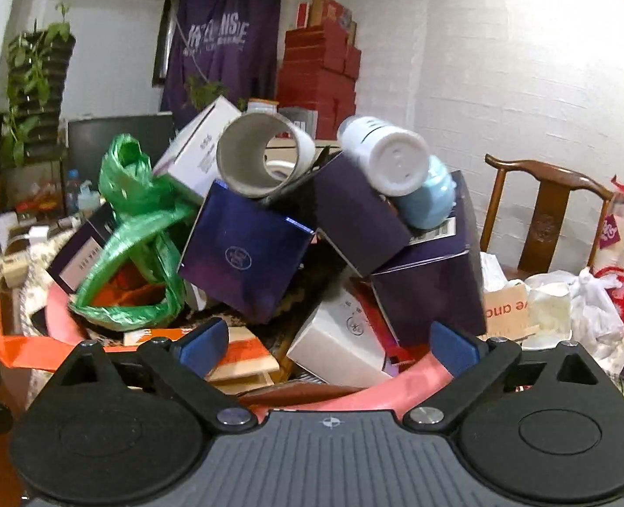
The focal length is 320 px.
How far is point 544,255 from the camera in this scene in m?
0.86

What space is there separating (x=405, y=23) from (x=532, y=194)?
105.2cm

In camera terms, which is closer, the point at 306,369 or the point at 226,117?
the point at 306,369

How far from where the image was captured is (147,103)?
1.46m

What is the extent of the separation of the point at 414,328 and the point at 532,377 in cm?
11.1

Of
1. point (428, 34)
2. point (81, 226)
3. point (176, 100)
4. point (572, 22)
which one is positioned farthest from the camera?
point (176, 100)

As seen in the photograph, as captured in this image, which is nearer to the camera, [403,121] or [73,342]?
[73,342]

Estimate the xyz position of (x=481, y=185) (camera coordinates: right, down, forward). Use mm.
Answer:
(747, -297, 1284)

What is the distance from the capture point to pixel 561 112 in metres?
0.95

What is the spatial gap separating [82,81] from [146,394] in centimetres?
174.1

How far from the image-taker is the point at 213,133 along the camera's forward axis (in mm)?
200

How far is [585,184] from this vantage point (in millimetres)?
726

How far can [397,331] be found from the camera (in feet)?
0.62

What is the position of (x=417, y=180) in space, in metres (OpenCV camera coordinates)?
(0.054, -0.038, 0.159)

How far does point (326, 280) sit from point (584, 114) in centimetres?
139.9

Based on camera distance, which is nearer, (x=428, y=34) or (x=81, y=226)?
(x=81, y=226)

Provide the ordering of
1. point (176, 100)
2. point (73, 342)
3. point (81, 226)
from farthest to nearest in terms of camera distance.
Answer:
point (176, 100) → point (81, 226) → point (73, 342)

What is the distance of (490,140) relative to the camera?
3.961 ft

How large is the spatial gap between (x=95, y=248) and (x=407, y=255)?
0.19 m

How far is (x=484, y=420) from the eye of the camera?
5.1 cm

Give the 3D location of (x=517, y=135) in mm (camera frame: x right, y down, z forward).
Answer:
(858, -492, 1112)

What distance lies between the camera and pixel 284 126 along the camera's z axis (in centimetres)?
14.5

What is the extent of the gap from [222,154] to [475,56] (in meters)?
1.50
